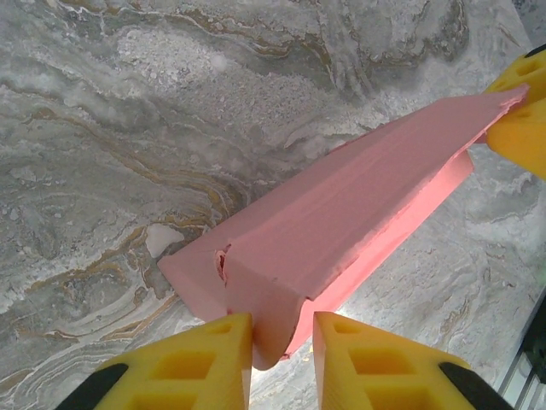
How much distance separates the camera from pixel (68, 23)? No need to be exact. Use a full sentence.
In this image, the depth of pixel (68, 23) is roughly 191 millimetres.
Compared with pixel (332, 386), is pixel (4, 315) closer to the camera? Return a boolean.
false
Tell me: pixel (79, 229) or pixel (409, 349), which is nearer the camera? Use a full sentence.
Of the two, pixel (79, 229) and pixel (409, 349), the one nearest the camera is pixel (409, 349).
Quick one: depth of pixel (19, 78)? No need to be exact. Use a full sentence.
Pixel (19, 78) lies at roughly 175 millimetres from the camera.
